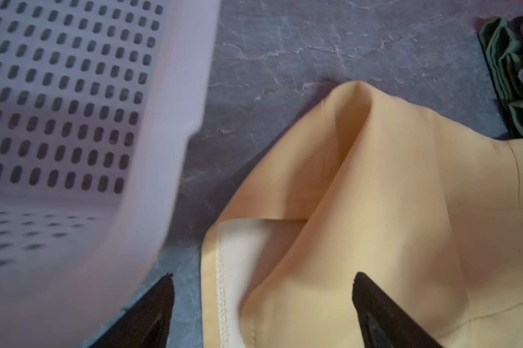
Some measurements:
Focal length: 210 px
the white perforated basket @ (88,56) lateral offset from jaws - left by 129 mm
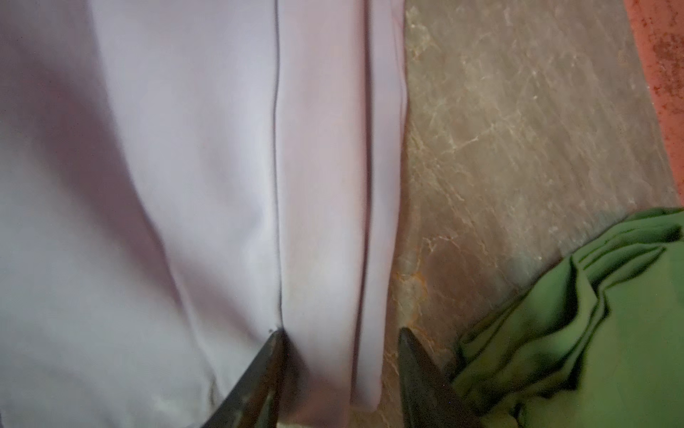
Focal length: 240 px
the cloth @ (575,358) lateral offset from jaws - right by 128 mm
